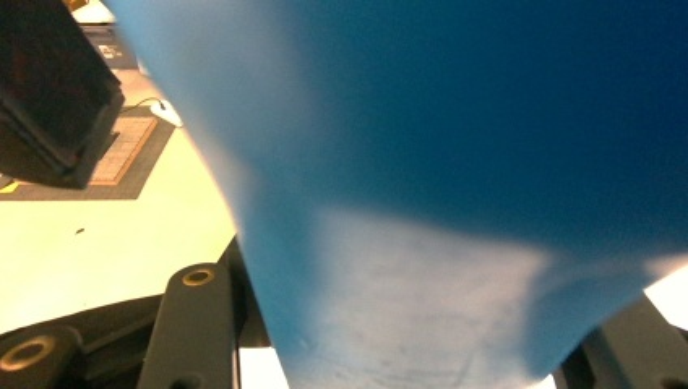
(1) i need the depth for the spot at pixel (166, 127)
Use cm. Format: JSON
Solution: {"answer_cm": 167.6}
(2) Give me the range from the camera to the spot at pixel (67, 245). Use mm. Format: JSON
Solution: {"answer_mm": 1206}
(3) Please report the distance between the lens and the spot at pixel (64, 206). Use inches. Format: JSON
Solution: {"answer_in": 52.6}
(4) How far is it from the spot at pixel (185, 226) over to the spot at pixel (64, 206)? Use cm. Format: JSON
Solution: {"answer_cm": 51.9}
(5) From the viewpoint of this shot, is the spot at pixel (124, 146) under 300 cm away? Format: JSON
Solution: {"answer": true}
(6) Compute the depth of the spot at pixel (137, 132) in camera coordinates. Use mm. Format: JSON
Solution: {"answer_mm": 1658}
